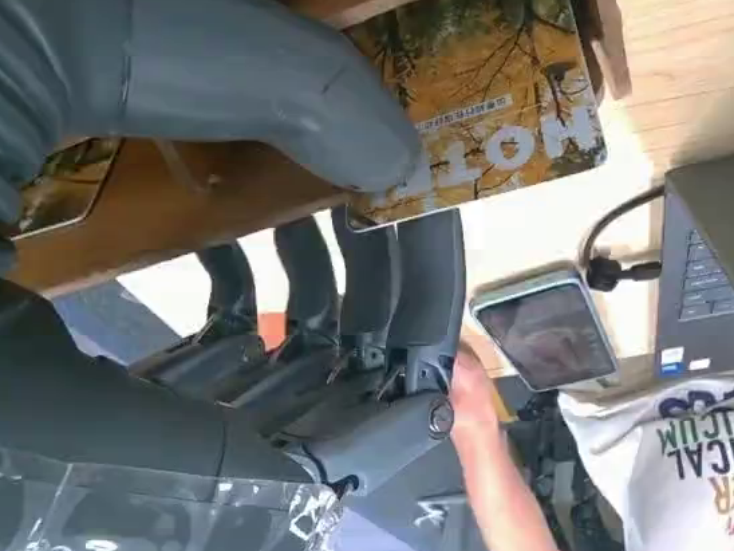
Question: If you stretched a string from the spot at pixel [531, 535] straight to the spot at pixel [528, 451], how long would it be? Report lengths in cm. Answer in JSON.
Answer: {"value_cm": 164.1}

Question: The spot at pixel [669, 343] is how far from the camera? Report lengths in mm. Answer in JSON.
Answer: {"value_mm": 439}

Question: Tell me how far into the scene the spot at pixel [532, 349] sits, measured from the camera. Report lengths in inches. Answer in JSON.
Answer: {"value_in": 17.4}

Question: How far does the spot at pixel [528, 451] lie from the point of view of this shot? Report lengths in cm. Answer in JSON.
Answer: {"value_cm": 213.2}

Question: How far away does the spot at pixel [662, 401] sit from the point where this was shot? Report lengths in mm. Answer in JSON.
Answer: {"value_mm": 762}

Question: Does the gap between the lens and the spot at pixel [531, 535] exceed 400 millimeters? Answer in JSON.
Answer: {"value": true}

